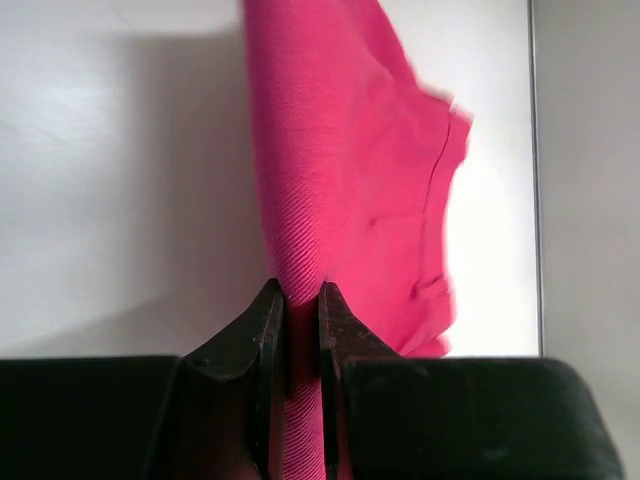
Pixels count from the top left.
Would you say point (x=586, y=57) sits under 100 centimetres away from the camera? Yes.
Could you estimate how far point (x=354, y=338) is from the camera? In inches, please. Roughly 3.5 inches.
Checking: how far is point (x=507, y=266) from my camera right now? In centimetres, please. Roughly 46.8 centimetres.
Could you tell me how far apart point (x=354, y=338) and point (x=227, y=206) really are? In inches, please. Roughly 6.9 inches.
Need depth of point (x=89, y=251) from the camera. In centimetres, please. Roughly 20.0 centimetres.
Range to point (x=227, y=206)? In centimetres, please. Roughly 24.3 centimetres.
